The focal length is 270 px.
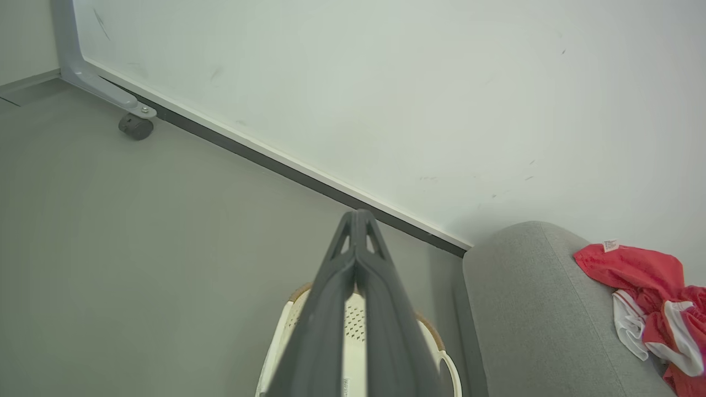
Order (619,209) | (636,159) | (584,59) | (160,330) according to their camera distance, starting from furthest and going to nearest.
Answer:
(619,209)
(636,159)
(584,59)
(160,330)

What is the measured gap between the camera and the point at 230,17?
514 mm

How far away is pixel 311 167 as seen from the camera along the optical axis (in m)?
0.731

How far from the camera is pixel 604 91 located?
534 mm

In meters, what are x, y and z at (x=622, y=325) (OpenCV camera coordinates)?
(0.446, 0.190, 0.422)

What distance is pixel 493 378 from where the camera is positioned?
0.506 m

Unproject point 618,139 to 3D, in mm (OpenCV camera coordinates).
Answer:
(612, -167, 594)

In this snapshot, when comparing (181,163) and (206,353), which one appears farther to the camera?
(181,163)

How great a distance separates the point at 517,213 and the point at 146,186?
36.75 inches

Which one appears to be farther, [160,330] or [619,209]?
[619,209]

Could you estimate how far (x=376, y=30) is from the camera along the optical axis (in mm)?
508

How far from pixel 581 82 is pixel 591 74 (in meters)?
0.021

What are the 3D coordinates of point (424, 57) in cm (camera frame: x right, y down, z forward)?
(14.0, -31.1, 53.2)

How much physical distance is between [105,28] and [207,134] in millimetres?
296

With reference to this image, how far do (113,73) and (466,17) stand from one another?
779 mm

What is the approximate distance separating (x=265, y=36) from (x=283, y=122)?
0.185 metres

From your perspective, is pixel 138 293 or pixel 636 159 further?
pixel 636 159

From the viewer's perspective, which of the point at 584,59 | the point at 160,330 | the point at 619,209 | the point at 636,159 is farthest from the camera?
the point at 619,209

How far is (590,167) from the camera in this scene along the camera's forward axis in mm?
649

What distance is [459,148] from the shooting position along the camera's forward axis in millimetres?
654

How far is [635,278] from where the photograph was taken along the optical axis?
1.473 ft

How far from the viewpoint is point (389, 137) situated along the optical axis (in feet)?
2.138

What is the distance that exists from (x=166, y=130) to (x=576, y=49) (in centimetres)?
92.7
